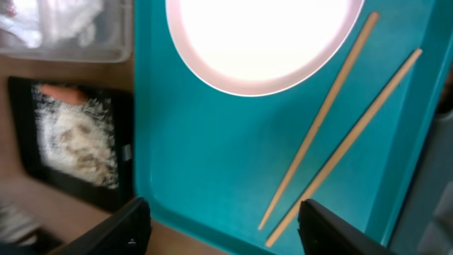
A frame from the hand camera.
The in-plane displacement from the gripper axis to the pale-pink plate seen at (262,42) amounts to 0.036 meters to the right and 0.052 meters up.
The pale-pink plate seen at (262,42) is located 0.180 meters from the end effector's fingertips.
